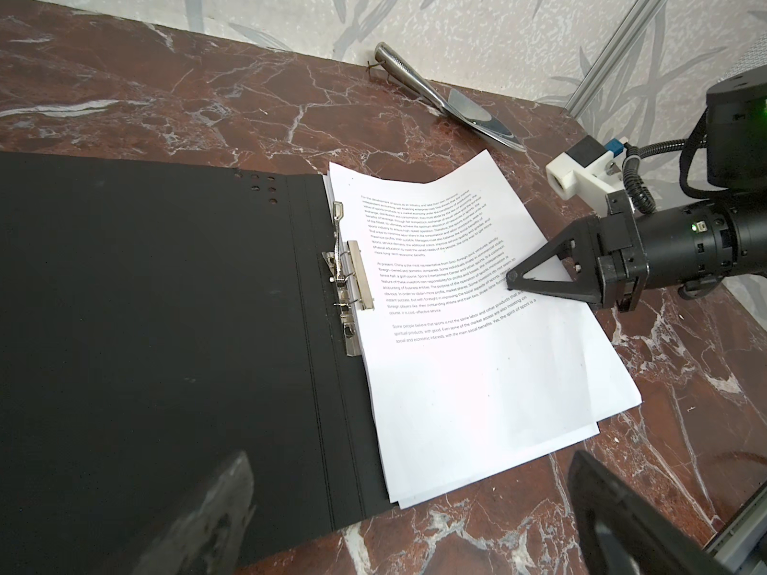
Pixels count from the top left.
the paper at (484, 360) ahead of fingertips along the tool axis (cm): 18
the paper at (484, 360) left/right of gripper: right
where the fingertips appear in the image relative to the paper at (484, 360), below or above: below
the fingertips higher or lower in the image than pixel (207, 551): higher
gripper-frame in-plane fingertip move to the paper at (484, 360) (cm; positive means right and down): 7, 10
